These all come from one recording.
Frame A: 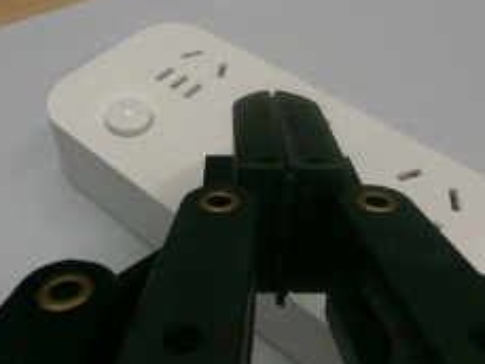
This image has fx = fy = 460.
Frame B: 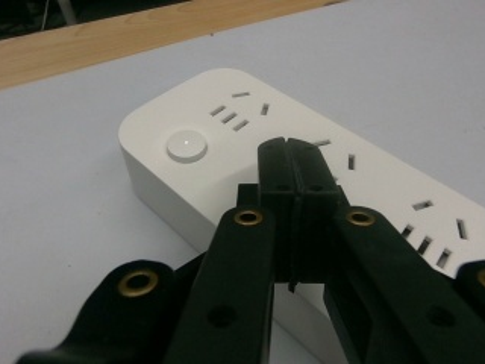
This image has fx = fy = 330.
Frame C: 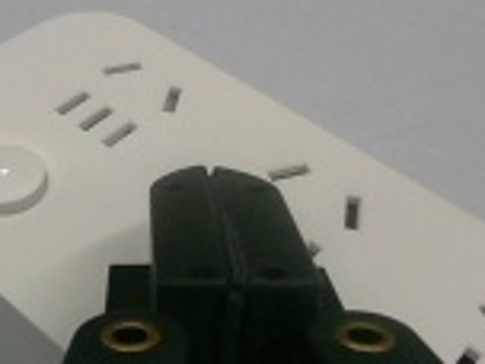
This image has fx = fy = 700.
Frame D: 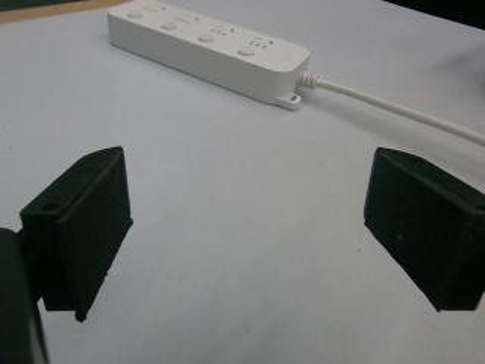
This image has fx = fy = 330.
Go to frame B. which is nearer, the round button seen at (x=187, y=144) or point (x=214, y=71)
round button seen at (x=187, y=144)
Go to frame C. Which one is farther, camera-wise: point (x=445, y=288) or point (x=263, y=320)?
point (x=445, y=288)
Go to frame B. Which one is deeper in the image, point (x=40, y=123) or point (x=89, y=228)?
point (x=40, y=123)
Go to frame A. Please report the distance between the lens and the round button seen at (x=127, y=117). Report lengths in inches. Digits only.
5
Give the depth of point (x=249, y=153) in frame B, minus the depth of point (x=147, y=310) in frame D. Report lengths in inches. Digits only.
-1
